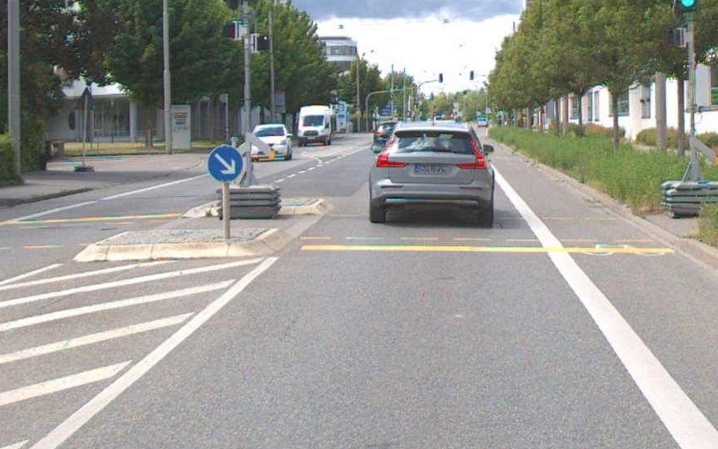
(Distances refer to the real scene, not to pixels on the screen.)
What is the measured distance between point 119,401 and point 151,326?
104 inches

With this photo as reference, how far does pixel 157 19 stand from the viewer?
230 ft

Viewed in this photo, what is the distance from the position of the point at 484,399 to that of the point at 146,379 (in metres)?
2.10

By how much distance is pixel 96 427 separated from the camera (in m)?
6.95

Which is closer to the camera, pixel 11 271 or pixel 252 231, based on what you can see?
pixel 11 271

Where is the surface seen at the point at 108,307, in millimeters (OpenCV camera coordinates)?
(-2051, 641, 11259)

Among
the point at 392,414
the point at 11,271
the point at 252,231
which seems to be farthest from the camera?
the point at 252,231

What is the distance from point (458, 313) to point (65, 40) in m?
33.7

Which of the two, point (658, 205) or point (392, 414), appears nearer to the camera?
point (392, 414)

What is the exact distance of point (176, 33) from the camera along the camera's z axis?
70.2m

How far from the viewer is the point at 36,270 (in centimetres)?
1489

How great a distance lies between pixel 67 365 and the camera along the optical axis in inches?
347

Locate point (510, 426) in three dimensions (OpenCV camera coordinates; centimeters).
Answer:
(78, 98, 683)

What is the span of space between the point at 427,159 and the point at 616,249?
353 cm

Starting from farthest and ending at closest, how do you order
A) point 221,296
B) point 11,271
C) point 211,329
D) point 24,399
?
point 11,271
point 221,296
point 211,329
point 24,399

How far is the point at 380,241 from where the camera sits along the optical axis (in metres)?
17.2

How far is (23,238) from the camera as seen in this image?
1996 centimetres

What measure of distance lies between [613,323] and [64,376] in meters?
4.15

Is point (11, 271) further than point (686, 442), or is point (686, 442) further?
point (11, 271)

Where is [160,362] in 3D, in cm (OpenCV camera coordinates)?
(-127, 84, 877)

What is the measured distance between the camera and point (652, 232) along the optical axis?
60.7 feet

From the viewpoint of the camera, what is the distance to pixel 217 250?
15257mm

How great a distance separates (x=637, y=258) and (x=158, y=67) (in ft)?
189
